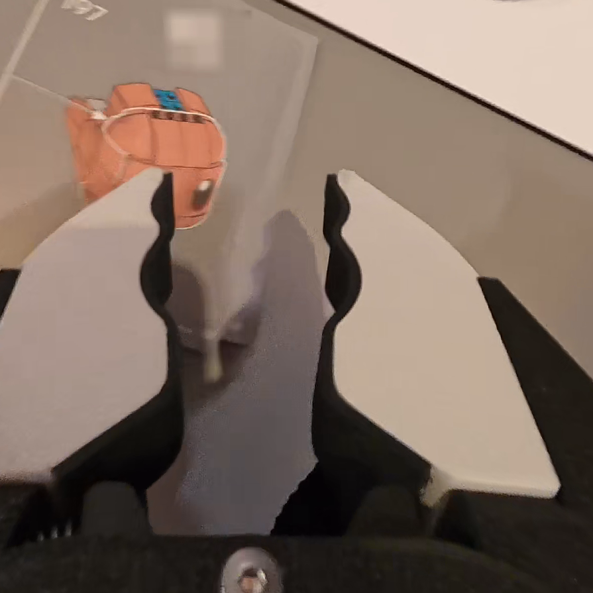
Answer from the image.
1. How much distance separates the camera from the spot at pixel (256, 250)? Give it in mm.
Roughly 192 mm.
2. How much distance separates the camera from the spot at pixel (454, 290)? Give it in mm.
Roughly 94 mm.
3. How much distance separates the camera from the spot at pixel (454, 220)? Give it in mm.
Roughly 203 mm.
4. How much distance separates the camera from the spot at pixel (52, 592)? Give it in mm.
Roughly 52 mm.
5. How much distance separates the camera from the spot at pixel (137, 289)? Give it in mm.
Roughly 88 mm.
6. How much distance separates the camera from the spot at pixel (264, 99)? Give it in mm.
Roughly 195 mm.
